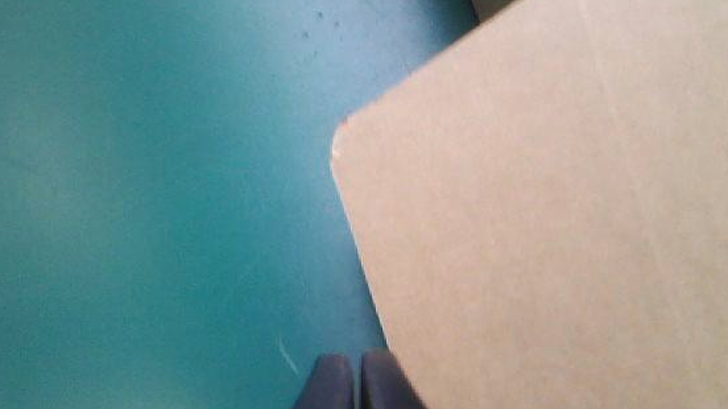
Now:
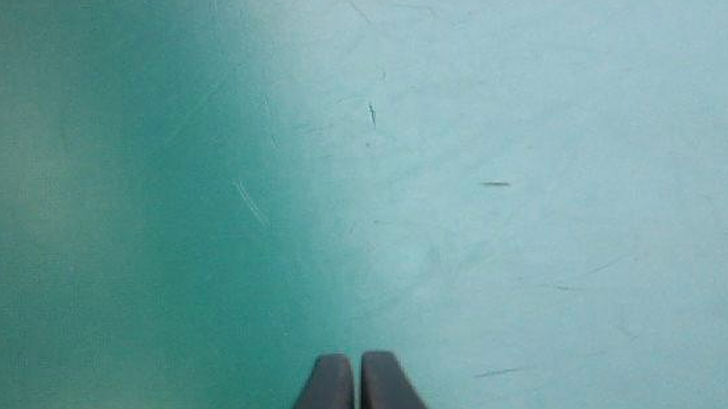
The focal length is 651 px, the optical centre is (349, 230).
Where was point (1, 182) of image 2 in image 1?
[88, 339]
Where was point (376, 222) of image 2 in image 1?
hidden
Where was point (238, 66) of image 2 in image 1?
[276, 242]
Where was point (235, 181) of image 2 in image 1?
[275, 341]
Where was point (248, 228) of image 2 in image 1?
[286, 382]
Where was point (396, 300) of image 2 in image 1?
out of view
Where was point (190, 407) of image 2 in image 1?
out of view
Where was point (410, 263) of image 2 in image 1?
out of view
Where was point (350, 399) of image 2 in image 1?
on the gripper
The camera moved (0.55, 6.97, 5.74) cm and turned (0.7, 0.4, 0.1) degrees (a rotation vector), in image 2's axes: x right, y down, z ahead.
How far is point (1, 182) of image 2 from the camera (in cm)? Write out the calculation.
In image 1: (88, 339)
Lens distortion: small
With the camera's turn undone = (88, 339) rotated by (-0.7, -0.4, -0.1) degrees = (82, 348)
Disparity in y = 348 − 182 = 166 px
Pixels from centre = 348 − 230 = 118 px
Depth = (focal length × move down − pixels from centre × move ahead) ÷ disparity = (651 × 6.97 − 118 × 5.74) ÷ 166 = (4537.47 − 677.32) ÷ 166 = 3860.15 ÷ 166 = 23.3 cm
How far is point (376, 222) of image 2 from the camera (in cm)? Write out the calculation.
In image 1: hidden, so can't triangulate
Estimated depth ≈ 22.0 cm
